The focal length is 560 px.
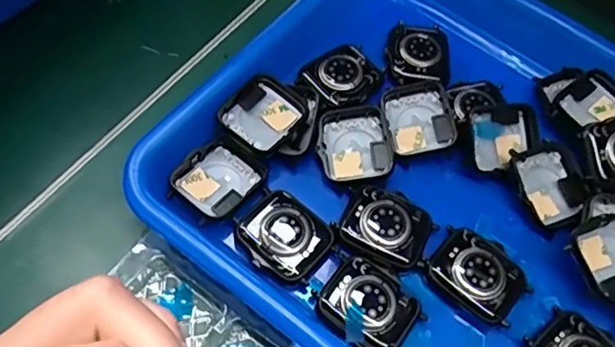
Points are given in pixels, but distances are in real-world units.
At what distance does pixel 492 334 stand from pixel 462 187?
7.6 centimetres

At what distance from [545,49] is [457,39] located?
0.067 m

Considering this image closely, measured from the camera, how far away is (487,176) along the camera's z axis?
29.8cm

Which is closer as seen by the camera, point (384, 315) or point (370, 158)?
point (384, 315)

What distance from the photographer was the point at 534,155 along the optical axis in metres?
0.295

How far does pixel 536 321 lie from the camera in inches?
10.41

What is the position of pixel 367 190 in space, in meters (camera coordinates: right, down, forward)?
(0.030, 0.008, 0.282)

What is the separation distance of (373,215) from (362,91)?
0.078m

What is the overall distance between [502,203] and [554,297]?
5.3 centimetres

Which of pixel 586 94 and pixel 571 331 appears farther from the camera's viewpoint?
pixel 586 94

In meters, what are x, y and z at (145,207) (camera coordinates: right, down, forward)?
(-0.073, 0.015, 0.250)

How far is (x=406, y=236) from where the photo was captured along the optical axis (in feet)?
0.882

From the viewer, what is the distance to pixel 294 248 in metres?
0.261

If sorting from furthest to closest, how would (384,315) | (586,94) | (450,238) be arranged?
(586,94) > (450,238) > (384,315)

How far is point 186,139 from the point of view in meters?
0.278

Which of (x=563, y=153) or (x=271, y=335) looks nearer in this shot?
(x=271, y=335)

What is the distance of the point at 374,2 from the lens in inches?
14.03

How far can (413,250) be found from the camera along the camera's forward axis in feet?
0.884

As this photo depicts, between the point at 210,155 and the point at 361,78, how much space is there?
0.095 m

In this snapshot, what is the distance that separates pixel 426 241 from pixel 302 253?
6.3cm

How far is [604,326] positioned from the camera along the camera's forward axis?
0.263 metres

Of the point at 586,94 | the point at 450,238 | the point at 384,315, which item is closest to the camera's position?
the point at 384,315

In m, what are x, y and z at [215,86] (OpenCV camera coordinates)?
(-0.047, -0.045, 0.284)
